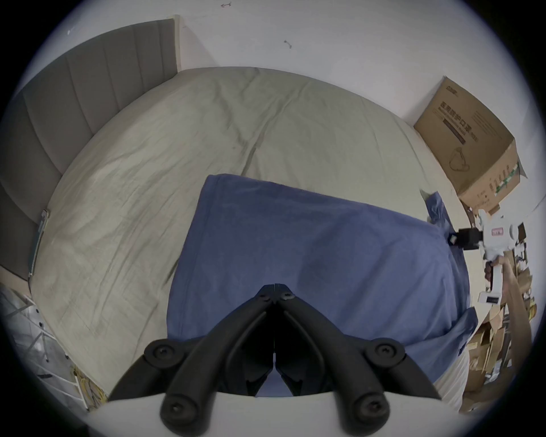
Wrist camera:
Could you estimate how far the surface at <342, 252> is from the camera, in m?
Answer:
0.186 metres
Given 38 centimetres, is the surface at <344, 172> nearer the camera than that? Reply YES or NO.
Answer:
YES
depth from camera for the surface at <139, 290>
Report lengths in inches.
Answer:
5.0 inches
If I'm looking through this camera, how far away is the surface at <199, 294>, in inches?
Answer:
5.5 inches
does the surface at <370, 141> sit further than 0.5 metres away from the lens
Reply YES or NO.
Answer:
NO
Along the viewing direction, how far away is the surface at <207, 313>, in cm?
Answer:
13.3 centimetres
